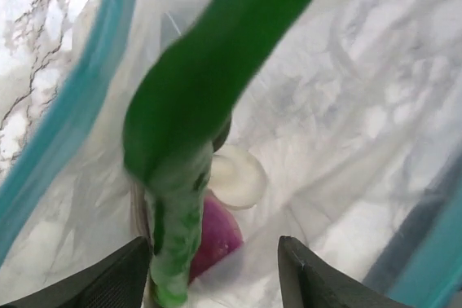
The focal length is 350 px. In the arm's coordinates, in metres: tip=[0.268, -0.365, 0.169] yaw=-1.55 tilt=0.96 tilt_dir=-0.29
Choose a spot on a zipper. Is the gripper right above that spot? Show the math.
Zipper: at (16, 200)
Spot straight below the gripper: (144, 225)
Offset right in the picture ~ -0.092 m
Offset up in the picture ~ 0.020 m
Picture right, in the arm's axes = (cos(yaw), sin(yaw)) = (cos(-1.55), sin(-1.55)) = (0.021, -1.000)
Picture up, in the arm's axes = (-sin(yaw), cos(yaw)) = (1.000, 0.021)
Move = offset right * picture right + offset up * picture up = -0.092 * (0.021, -1.000) + 0.020 * (1.000, 0.021) = (0.018, 0.092) m
Goal = tip + move = (0.268, -0.365) + (0.018, 0.092) = (0.286, -0.273) m
Distance to move = sqrt(0.018**2 + 0.092**2) = 0.094 m
Lined up (within 0.02 m)? 0.094 >= 0.02, so no
